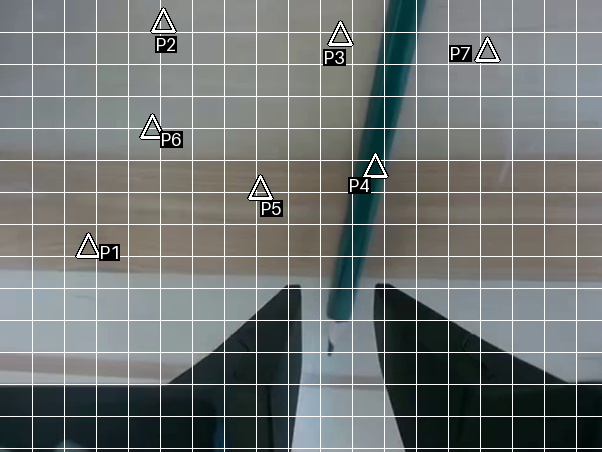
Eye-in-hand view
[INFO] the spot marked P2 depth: 9.2 centimeters
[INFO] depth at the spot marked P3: 9.0 centimeters
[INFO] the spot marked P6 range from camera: 10.3 centimeters
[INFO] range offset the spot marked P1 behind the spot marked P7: 3.2 centimeters
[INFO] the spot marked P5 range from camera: 10.7 centimeters
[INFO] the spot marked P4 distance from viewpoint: 9.9 centimeters
